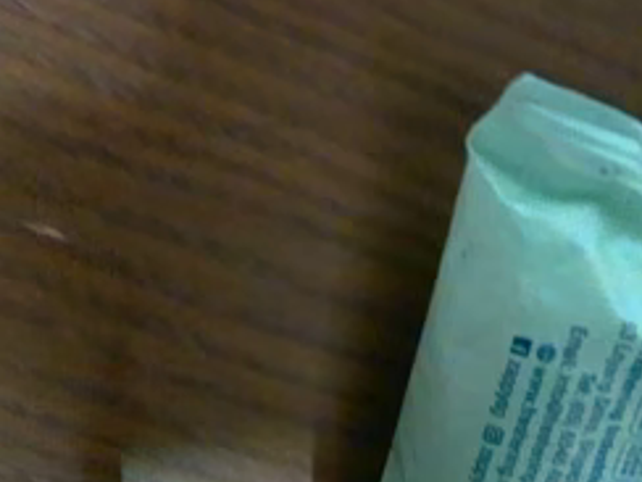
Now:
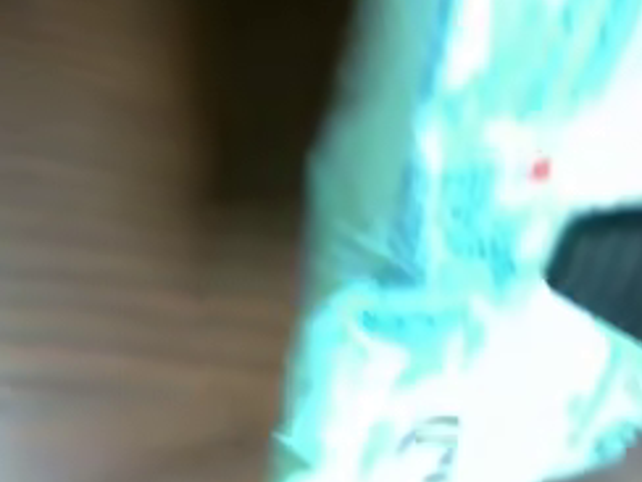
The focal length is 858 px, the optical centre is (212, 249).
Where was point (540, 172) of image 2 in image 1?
moved
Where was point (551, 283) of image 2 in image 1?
moved
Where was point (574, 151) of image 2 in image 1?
moved
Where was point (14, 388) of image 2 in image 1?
out of view
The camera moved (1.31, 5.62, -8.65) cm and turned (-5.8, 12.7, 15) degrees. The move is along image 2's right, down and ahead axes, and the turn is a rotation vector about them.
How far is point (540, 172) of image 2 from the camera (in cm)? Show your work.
Same point in image 1: it moved, so can't triangulate
Estimated depth ≈ 12.2 cm
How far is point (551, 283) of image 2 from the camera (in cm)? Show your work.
Same point in image 1: it moved, so can't triangulate
Estimated depth ≈ 13.2 cm
